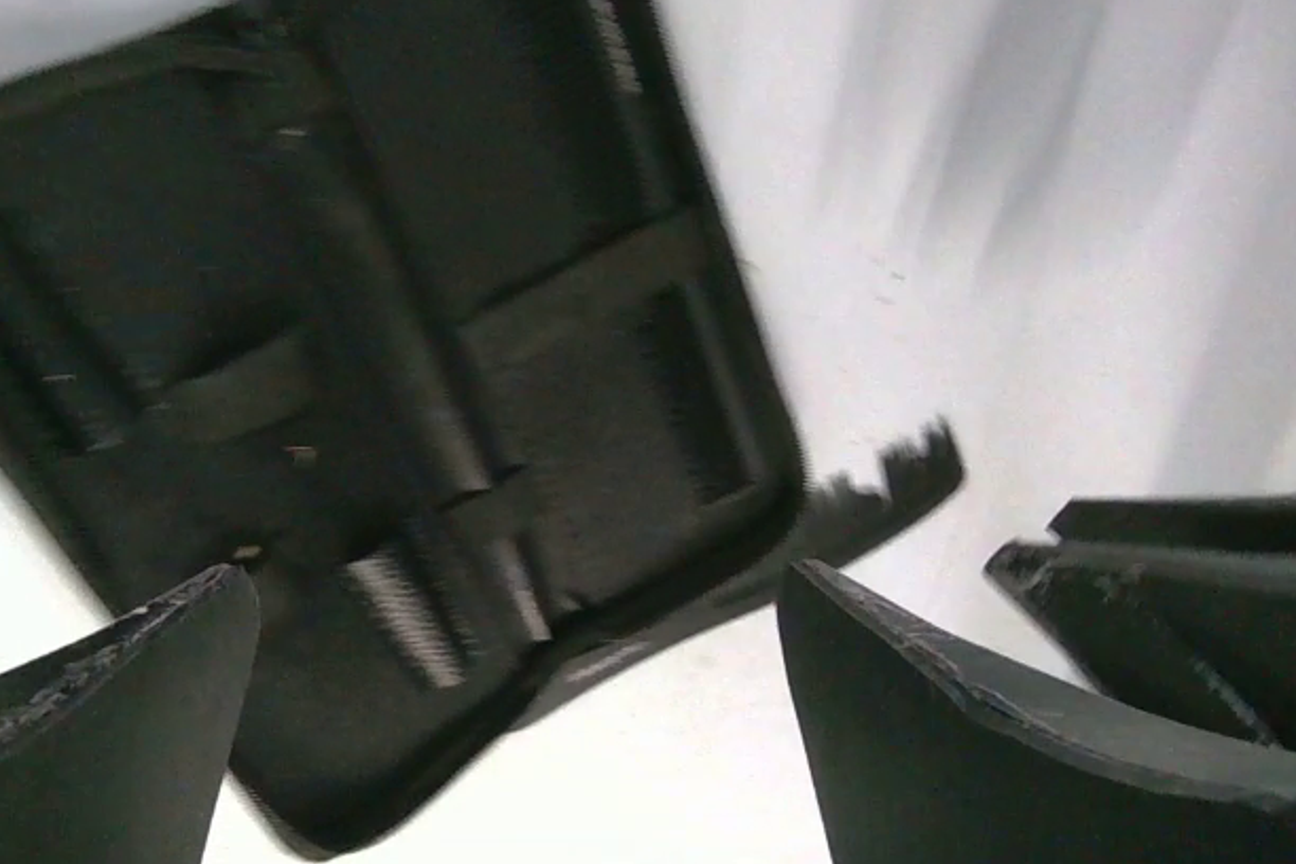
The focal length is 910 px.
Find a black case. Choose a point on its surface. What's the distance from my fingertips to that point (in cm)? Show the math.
Where the fingertips would meet: at (513, 592), depth ≈ 14.9 cm
Black case: at (295, 267), depth ≈ 24.5 cm
Forward = object depth - fingertip depth = 24.5 - 14.9 = 9.6 cm
Right of the fingertips ≈ -6.0 cm
Down from the fingertips ≈ -7.5 cm
Distance = √(forward² + right² + down²) = √(9.6² + (-6.0)² + (-7.5)²) = 13.6 cm
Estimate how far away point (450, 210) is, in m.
0.257
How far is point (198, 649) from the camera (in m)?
0.124
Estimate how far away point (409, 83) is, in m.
0.243
